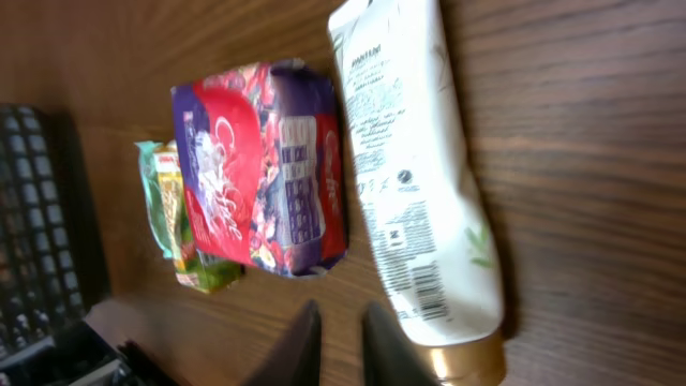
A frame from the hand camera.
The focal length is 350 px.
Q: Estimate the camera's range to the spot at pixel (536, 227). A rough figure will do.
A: 17 cm
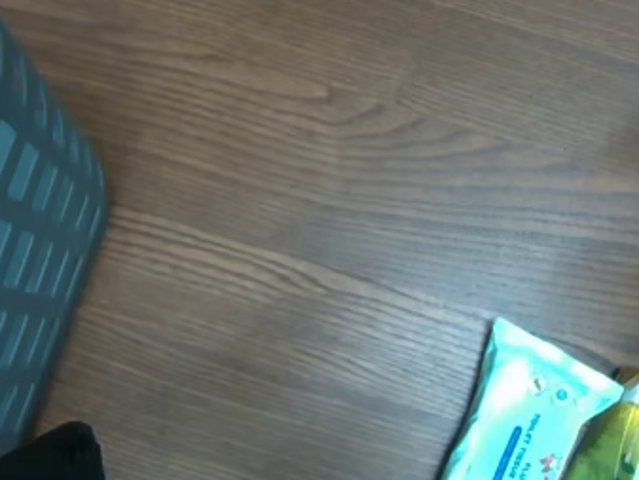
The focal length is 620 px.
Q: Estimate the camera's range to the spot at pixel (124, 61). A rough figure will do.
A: 45 cm
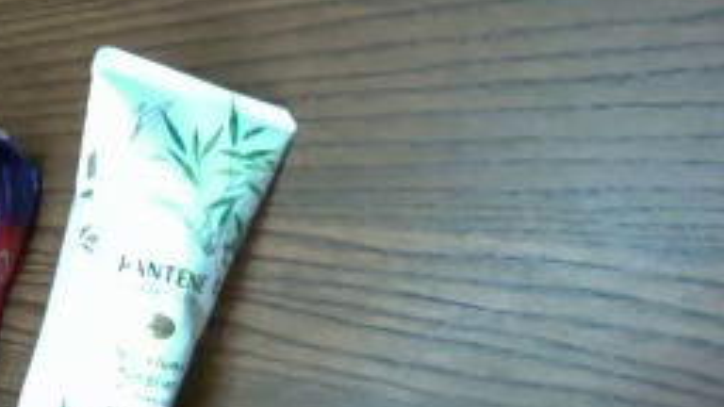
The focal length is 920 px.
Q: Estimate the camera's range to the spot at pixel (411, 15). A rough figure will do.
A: 33 cm
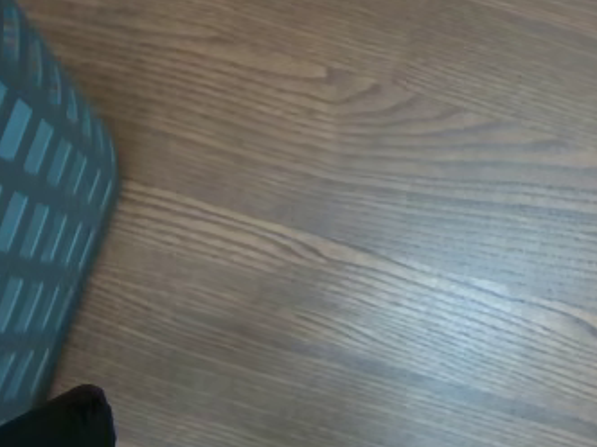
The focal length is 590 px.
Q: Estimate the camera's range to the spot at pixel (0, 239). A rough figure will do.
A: 29 cm
